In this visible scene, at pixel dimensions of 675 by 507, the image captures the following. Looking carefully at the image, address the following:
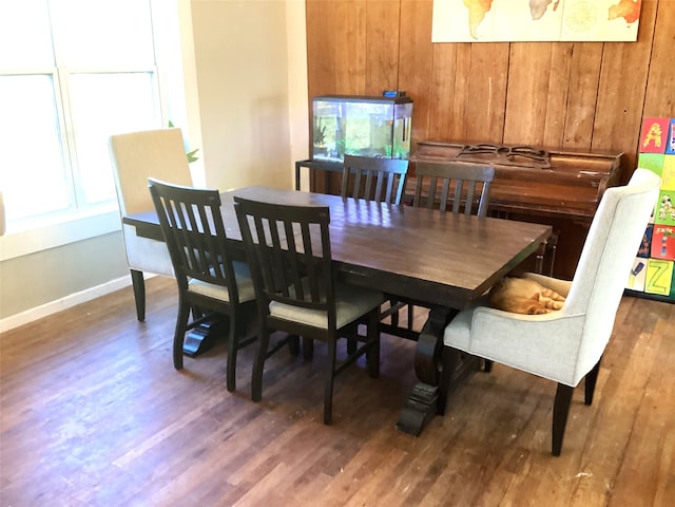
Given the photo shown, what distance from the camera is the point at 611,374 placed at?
2.84 m

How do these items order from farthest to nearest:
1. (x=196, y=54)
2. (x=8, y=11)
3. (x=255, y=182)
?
(x=255, y=182), (x=196, y=54), (x=8, y=11)

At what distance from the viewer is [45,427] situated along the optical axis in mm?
2455

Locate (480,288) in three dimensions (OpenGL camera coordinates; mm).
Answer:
(487, -120, -2031)

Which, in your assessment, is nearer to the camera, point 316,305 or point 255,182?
point 316,305

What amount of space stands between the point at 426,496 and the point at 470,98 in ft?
9.57

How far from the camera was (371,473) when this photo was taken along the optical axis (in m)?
2.15

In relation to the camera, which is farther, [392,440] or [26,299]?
[26,299]

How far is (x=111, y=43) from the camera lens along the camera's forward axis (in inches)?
151

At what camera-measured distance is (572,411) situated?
99.8 inches

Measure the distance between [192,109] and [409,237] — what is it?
222 cm

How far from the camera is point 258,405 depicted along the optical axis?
259 cm

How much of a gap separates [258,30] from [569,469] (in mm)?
3700

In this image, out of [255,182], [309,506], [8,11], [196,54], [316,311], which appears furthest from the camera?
[255,182]

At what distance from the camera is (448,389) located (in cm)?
245

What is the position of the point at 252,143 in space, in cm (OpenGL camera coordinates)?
(-66, 86, -465)

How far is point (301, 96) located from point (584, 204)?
8.23 feet

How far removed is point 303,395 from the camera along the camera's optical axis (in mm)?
2660

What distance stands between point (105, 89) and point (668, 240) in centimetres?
362

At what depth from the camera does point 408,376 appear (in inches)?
111

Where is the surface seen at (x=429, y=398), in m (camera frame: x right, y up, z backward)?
(0.37, -0.59, -2.42)

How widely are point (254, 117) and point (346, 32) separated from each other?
0.96m

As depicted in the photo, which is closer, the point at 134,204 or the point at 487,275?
the point at 487,275
